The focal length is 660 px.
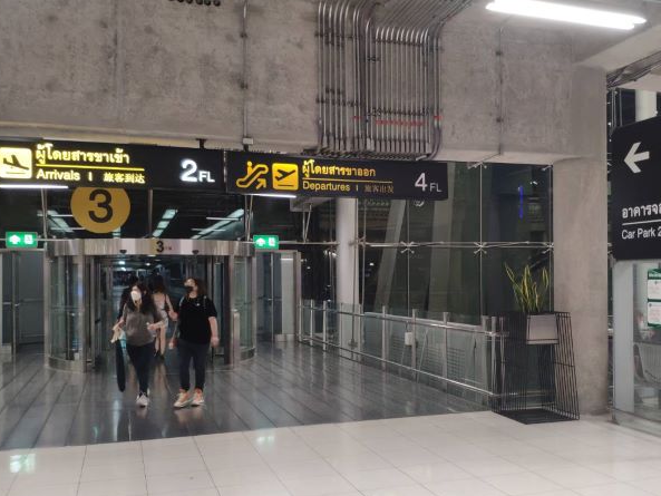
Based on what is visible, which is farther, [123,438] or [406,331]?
[406,331]

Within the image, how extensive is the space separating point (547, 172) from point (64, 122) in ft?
37.6

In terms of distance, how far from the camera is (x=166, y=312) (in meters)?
10.2

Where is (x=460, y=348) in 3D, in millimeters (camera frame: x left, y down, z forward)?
(-1618, 1244, 8048)

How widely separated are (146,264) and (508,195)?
832 centimetres

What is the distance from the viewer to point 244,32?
6146 millimetres

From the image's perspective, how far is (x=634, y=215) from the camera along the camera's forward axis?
639 centimetres

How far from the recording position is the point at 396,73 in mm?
6550

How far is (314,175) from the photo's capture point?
6.26 meters

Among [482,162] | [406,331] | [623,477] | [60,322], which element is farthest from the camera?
[60,322]

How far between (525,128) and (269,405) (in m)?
4.24

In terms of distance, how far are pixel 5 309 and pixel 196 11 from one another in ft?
33.3

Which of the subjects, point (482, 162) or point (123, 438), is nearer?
point (123, 438)

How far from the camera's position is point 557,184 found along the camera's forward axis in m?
7.44

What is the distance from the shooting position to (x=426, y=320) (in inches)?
351

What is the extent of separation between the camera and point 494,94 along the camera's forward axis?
6.88 m

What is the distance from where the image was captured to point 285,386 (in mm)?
9017

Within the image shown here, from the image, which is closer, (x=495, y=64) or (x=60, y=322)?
(x=495, y=64)

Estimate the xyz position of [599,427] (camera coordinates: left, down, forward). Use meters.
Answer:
(-2.69, 1.80, 6.43)

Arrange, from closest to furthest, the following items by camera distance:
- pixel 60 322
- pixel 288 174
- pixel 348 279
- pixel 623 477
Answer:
pixel 623 477 < pixel 288 174 < pixel 60 322 < pixel 348 279

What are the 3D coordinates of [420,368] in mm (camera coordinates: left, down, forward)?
(-1269, 1690, 9126)

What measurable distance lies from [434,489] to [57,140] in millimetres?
4190

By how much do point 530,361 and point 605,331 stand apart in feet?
2.87
